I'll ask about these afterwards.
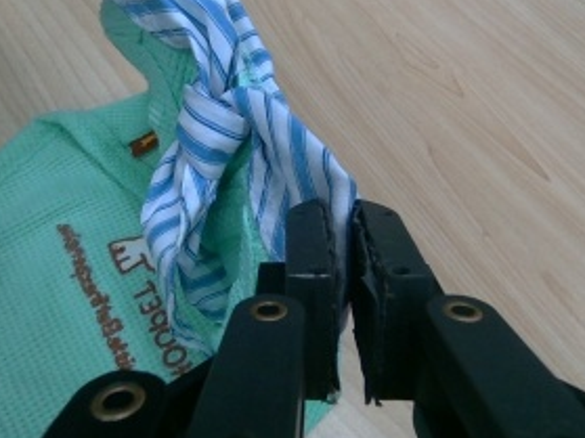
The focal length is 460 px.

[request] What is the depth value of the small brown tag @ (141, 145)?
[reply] 21.1 centimeters.
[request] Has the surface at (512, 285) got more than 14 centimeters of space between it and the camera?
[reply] Yes.
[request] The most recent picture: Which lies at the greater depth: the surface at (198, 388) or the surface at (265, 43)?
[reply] The surface at (265, 43).
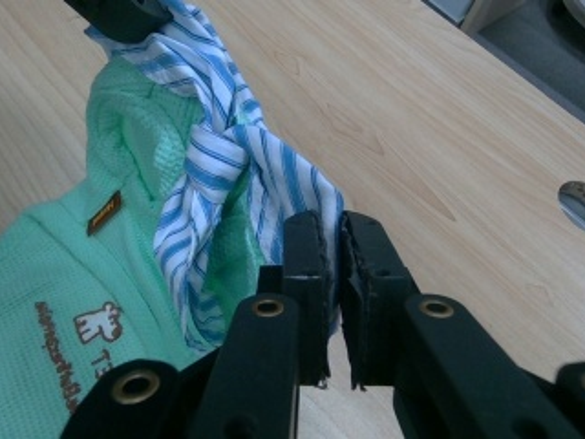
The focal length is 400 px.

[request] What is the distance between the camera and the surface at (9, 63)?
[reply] 29.2 centimeters.
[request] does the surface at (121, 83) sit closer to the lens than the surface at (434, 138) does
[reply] Yes.
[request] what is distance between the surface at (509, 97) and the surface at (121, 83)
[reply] 33.6 centimeters.
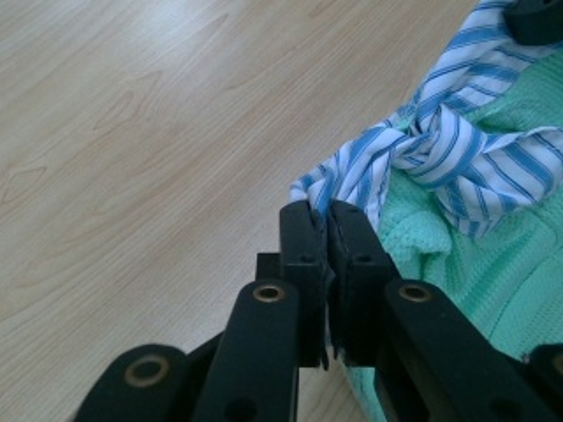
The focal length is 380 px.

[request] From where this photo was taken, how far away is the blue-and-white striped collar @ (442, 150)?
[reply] 10.1 centimeters.
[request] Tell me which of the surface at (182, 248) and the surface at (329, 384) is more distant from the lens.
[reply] The surface at (182, 248).
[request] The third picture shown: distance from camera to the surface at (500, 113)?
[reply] 11.8 centimeters.
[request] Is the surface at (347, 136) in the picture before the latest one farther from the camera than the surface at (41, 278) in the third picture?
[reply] Yes.
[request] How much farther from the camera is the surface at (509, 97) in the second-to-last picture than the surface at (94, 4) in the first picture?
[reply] 9.4 centimeters.
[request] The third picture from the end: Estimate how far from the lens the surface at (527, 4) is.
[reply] 33.8 centimeters.
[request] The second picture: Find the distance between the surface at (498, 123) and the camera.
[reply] 33.6 centimeters.
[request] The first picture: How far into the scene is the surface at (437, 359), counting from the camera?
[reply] 6.4 centimeters.
